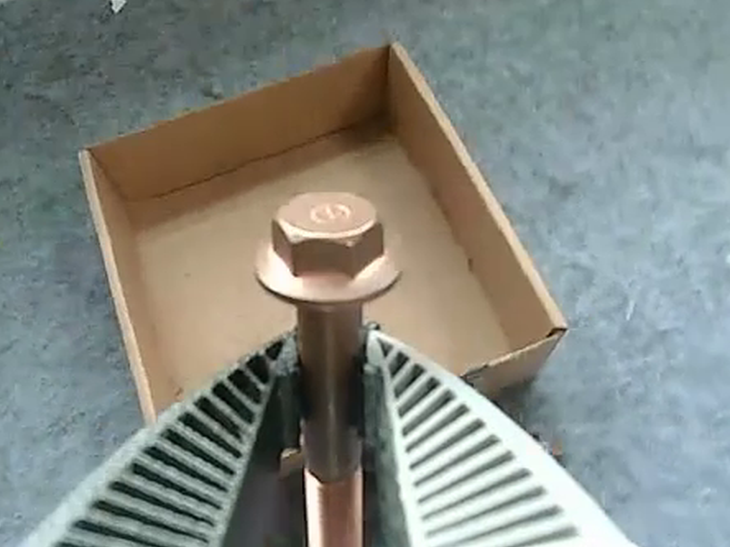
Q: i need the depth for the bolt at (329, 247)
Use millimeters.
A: About 101 millimeters.
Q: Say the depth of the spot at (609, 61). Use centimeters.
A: The camera is 38.7 centimeters from the spot at (609, 61).
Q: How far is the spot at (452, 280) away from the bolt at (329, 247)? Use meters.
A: Close to 0.238 meters.
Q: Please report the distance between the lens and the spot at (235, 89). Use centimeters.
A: 39.1 centimeters from the camera.
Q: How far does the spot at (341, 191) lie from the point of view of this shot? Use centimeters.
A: Approximately 35.8 centimeters.
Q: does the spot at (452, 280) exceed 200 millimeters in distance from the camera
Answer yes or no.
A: Yes.
